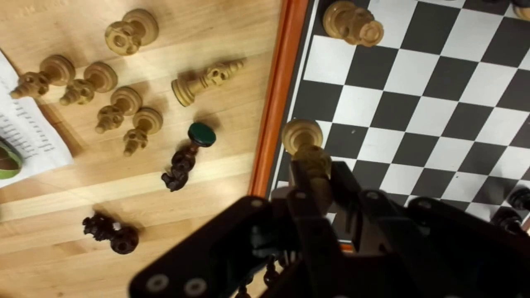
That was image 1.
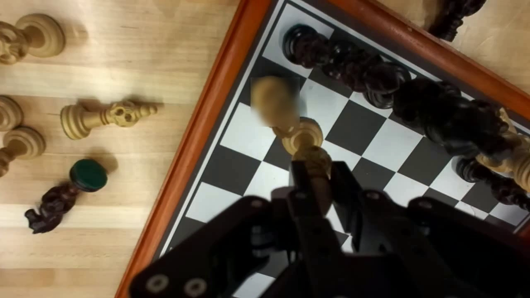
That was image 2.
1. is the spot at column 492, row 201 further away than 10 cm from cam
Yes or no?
Yes.
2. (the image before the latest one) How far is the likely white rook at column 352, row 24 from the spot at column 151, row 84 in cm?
19.1 cm.
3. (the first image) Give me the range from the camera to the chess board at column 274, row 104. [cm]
29.0 cm.
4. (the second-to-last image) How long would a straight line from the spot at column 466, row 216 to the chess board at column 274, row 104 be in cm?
20.1 cm.
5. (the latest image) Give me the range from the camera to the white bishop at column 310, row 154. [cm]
17.7 cm.
